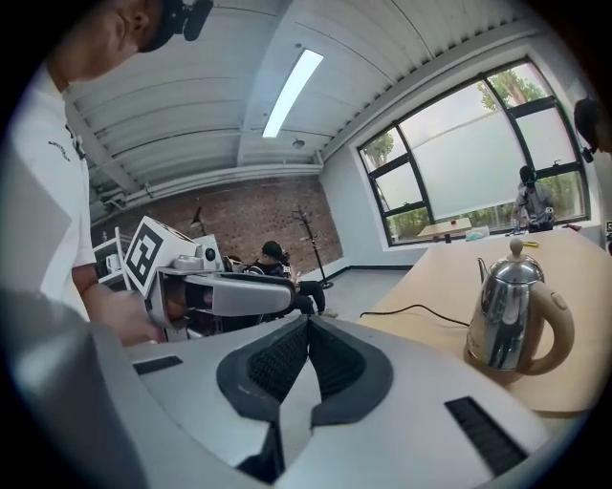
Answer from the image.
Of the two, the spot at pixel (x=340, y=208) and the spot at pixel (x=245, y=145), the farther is the spot at pixel (x=340, y=208).
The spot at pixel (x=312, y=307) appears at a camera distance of 139 centimeters.
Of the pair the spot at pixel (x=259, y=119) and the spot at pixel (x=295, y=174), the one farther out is the spot at pixel (x=295, y=174).
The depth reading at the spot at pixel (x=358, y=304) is 188 centimeters.
